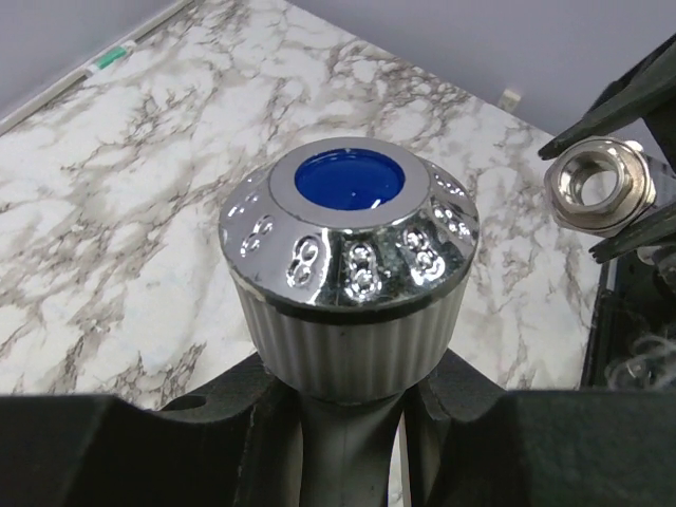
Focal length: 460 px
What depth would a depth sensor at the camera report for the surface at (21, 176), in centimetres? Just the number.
52.1
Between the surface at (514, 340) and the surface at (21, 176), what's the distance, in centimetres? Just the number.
56.9
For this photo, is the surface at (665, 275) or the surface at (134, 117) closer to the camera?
surface at (665, 275)
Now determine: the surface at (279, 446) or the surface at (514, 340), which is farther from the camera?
surface at (514, 340)
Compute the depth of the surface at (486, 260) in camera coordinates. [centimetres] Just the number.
55.8
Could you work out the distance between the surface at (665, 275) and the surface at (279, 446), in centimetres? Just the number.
53.0
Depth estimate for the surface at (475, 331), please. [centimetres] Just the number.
50.4
